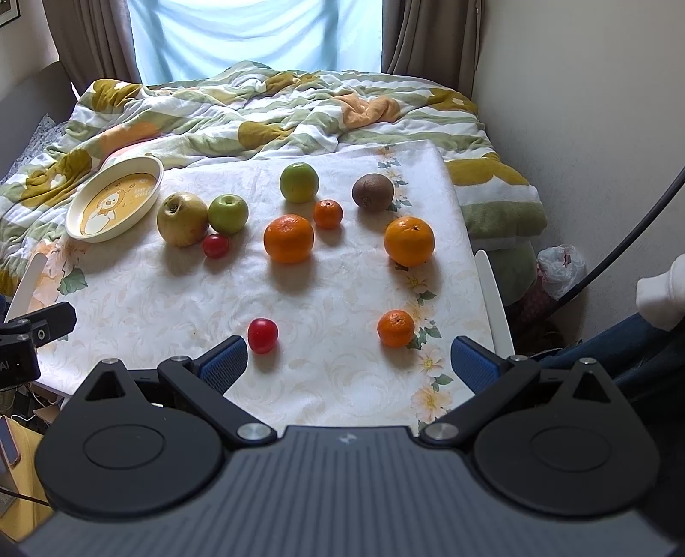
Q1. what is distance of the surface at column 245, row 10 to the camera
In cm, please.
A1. 109.6 cm

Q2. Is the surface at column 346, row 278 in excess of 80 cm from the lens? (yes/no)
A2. no

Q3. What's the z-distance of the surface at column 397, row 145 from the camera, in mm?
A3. 497 mm

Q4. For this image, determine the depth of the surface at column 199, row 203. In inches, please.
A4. 13.9 in

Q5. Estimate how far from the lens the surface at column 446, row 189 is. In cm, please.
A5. 42.2 cm

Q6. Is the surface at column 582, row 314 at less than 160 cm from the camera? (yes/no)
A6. yes

